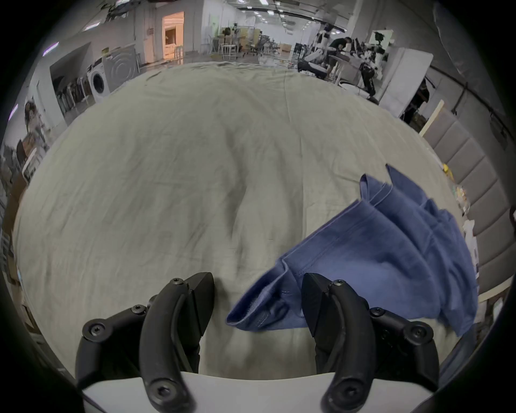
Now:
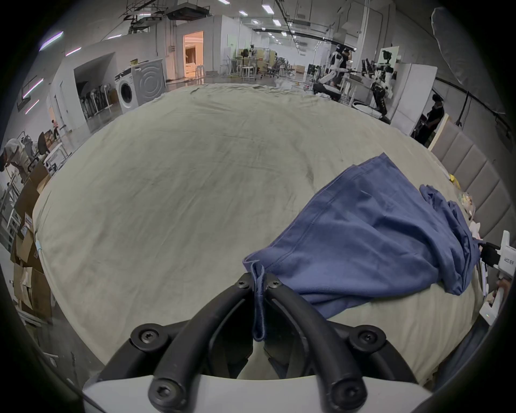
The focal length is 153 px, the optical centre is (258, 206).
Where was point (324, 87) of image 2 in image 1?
[309, 65]
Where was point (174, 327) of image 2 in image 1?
on the gripper
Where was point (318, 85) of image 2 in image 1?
[303, 63]
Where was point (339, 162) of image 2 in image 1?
[298, 158]
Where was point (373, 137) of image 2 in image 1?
[358, 118]
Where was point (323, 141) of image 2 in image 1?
[281, 126]
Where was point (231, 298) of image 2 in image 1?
on the gripper
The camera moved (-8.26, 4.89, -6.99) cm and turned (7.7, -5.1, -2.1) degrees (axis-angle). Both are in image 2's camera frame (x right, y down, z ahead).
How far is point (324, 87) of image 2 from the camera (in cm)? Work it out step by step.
Same point in image 1: (309, 65)
Lens distortion: too large to triangulate
Depth by eye ≈ 265.0 cm
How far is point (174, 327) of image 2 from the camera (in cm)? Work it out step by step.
Same point in image 1: it moves with the camera, so can't triangulate
Depth by eye ≈ 5.0 cm
